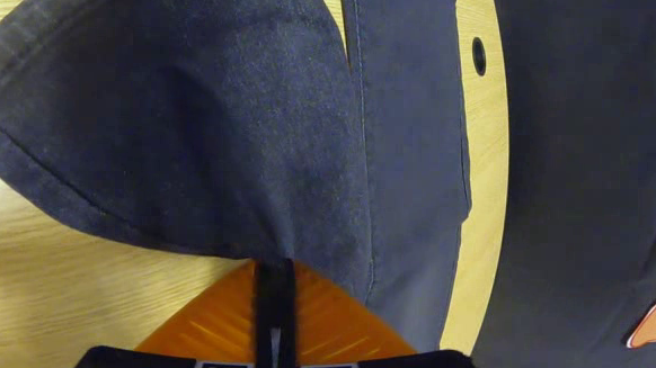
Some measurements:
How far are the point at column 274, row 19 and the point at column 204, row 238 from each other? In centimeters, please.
About 12.9 cm, straight-line.
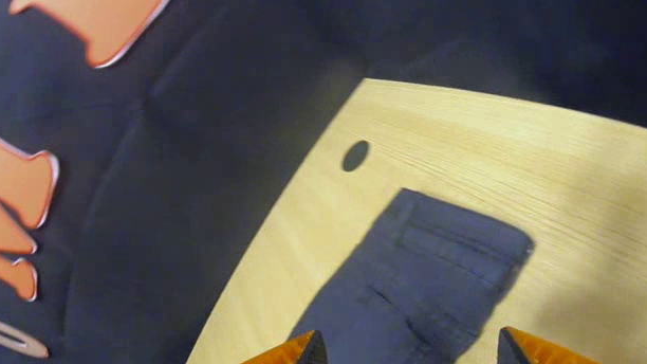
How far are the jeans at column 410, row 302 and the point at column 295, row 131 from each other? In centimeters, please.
About 40.7 cm, straight-line.
